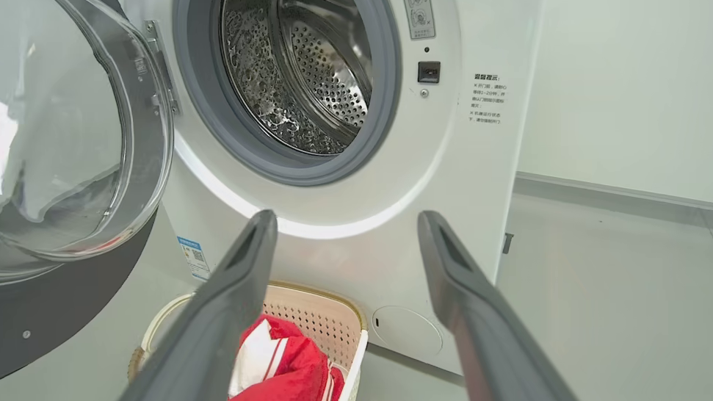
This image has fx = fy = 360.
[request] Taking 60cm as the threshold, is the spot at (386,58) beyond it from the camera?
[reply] no
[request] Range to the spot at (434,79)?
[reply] about 35.2cm
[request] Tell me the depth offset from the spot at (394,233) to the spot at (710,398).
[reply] about 8.2cm
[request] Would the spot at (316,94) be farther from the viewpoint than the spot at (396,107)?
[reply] yes
